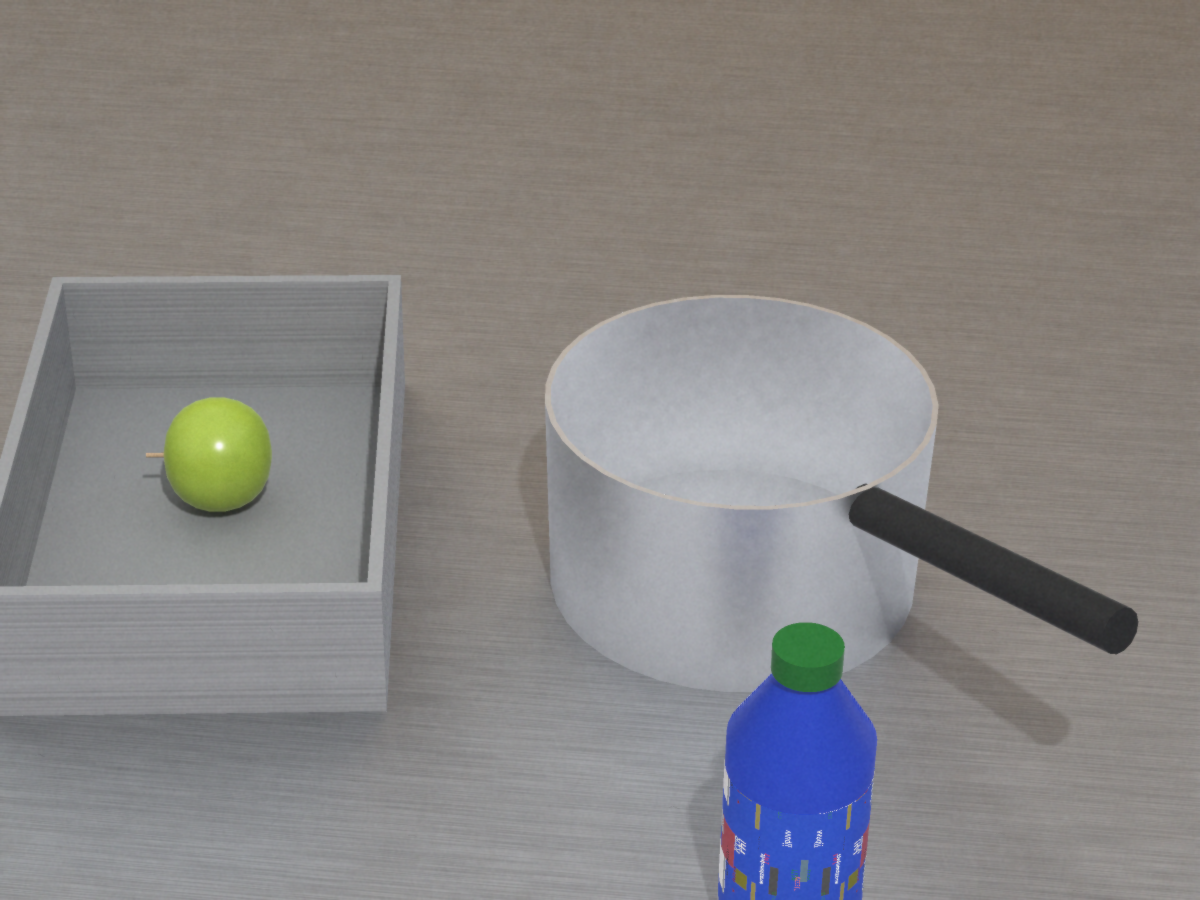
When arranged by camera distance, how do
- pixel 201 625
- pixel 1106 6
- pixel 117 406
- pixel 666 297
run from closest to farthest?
1. pixel 201 625
2. pixel 117 406
3. pixel 666 297
4. pixel 1106 6

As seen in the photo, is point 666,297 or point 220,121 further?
point 220,121

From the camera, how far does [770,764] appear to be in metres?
1.052

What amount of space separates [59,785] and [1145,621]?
0.560 m

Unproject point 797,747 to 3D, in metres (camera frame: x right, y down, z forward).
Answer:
(0.082, 0.123, 1.048)

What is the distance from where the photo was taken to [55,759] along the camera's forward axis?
48.23 inches

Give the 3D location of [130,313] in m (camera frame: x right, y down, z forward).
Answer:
(-0.271, -0.079, 1.464)

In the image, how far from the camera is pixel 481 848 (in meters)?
1.177

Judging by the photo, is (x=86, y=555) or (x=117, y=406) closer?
(x=86, y=555)

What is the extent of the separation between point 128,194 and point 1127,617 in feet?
2.763

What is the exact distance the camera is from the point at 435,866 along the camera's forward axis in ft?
3.829

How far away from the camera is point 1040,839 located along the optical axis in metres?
1.187

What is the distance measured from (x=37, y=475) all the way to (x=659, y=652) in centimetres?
35.9

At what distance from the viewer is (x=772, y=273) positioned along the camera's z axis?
161.8 cm

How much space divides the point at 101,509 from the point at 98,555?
0.043 m

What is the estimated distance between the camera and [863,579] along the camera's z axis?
1.257 m

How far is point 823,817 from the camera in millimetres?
1060
